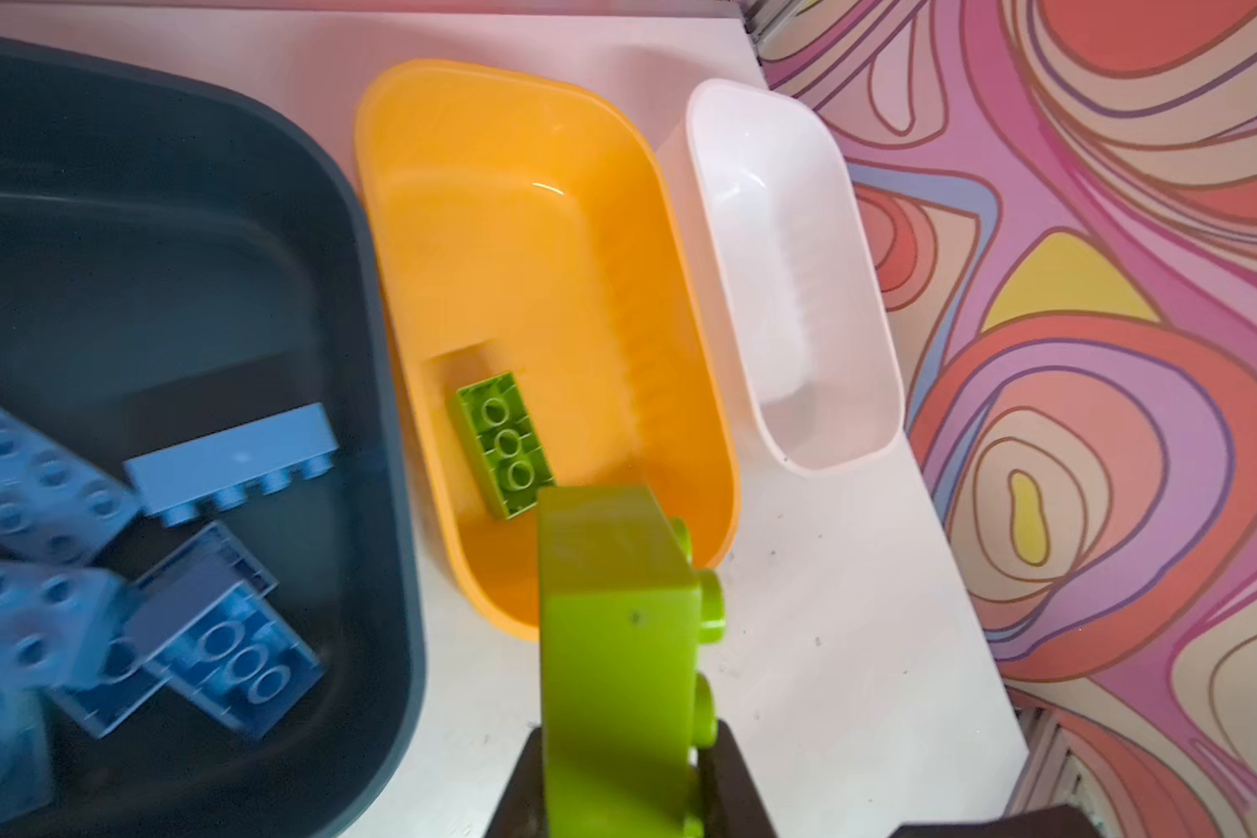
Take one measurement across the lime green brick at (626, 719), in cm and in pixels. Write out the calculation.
Real span: about 2.3 cm
Edge pixels: (542, 722), (710, 718)
Span in pixels = sqrt((710 - 542)^2 + (722 - 718)^2) = 168 px
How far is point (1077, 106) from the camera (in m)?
0.415
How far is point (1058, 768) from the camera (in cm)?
57.9
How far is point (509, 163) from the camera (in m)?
0.320
